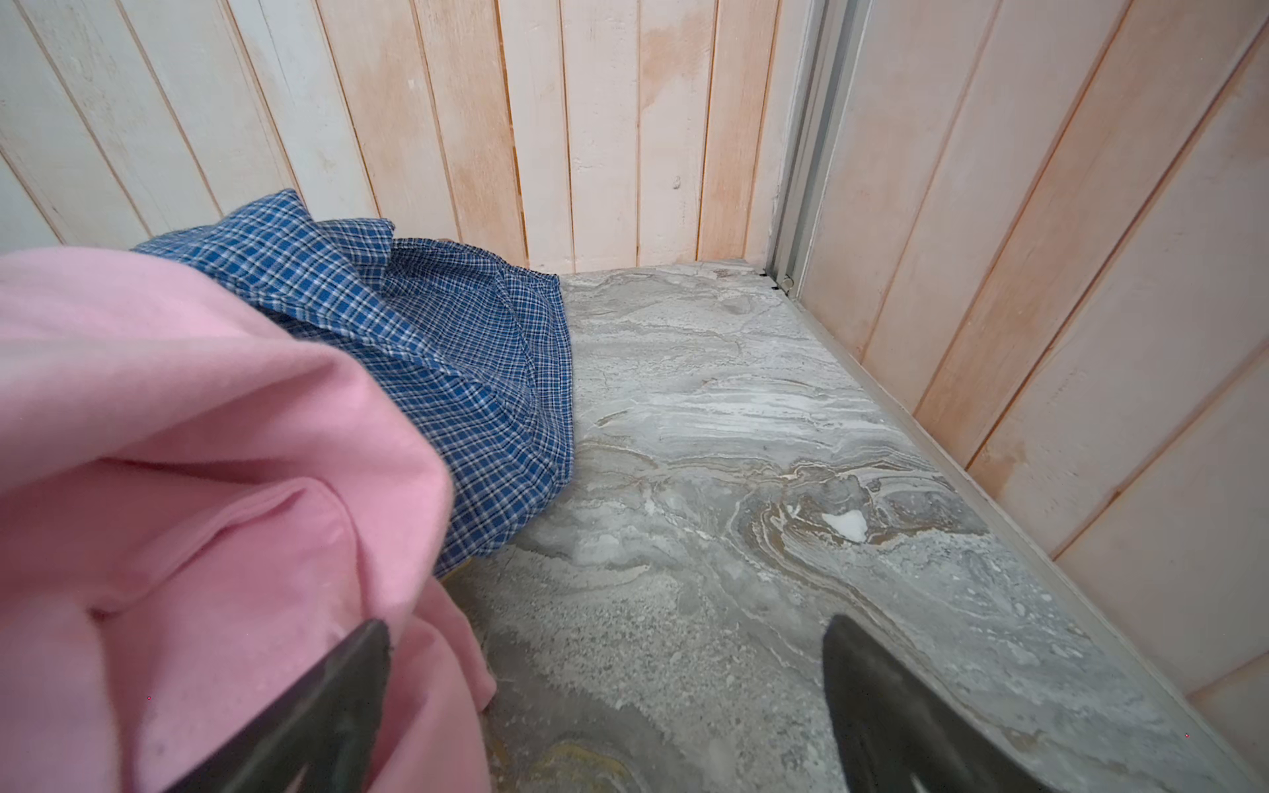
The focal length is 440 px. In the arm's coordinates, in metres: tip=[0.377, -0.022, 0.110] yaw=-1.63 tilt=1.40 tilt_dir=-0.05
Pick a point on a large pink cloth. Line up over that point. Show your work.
Large pink cloth: pixel (227, 493)
Going straight down, the gripper lands at: (613, 789)
Error right in the image ≈ -0.084 m
Error up in the image ≈ 0.023 m
Image right, in the arm's axes = (cos(yaw), sin(yaw)) = (cos(-1.63), sin(-1.63)) = (-0.059, -0.998)
Image up, in the arm's axes = (-sin(yaw), cos(yaw)) = (0.998, -0.059)
Move = error right × image right + error up × image up = -0.084 × (-0.059, -0.998) + 0.023 × (0.998, -0.059) = (0.028, 0.082) m
Goal = tip + move = (0.377, -0.022) + (0.028, 0.082) = (0.405, 0.060) m
Distance to move = √(0.028² + 0.082²) = 0.087 m
Lined up to begin with (within 0.02 m)? 0.087 ≥ 0.02, so no
